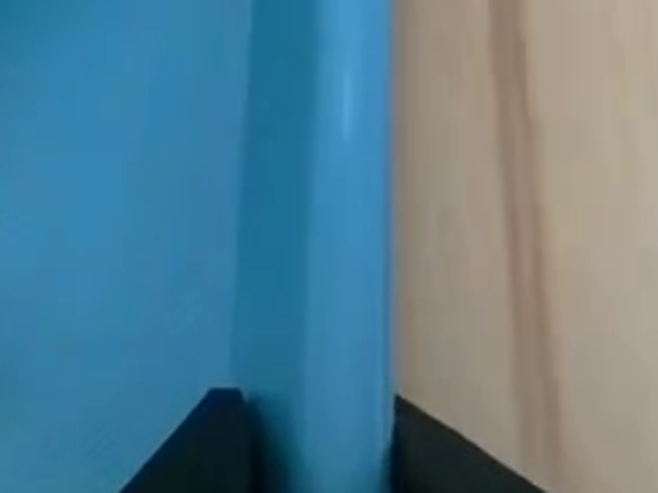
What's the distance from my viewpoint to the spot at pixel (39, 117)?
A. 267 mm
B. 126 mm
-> B. 126 mm
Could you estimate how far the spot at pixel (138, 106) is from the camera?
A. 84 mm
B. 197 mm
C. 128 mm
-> C. 128 mm
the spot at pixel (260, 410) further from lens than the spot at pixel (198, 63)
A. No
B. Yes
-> A. No
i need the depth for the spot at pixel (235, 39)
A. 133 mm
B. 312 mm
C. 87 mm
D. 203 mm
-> A. 133 mm
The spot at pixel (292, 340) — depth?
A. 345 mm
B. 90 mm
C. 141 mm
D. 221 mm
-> B. 90 mm
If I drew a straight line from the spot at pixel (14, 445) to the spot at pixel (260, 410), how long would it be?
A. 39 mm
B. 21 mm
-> A. 39 mm
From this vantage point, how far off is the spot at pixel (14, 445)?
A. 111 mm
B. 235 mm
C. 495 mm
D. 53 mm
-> A. 111 mm
